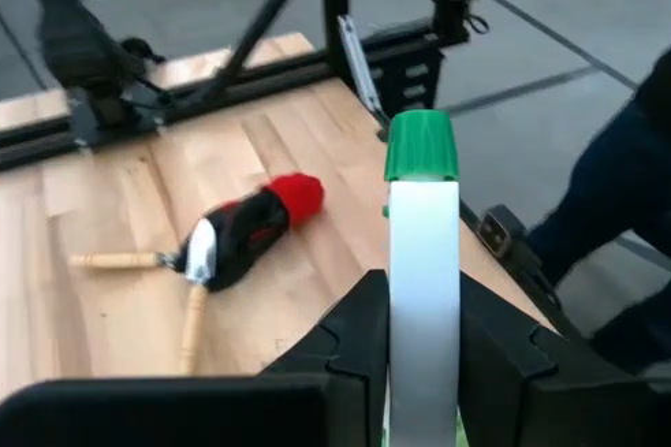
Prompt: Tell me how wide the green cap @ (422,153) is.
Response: 13 millimeters

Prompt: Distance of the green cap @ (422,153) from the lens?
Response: 87 millimeters

